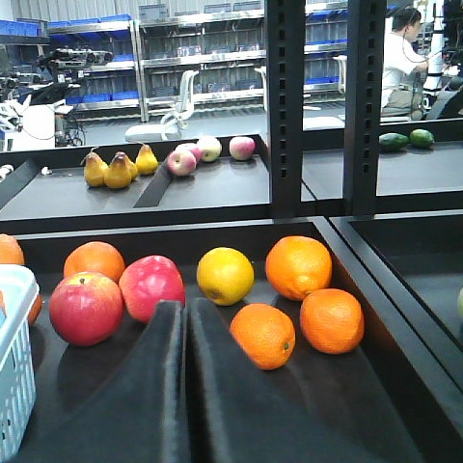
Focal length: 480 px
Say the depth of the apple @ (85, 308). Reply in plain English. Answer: The distance between the lens and the apple @ (85, 308) is 58.4 centimeters.
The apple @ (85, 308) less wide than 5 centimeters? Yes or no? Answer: No
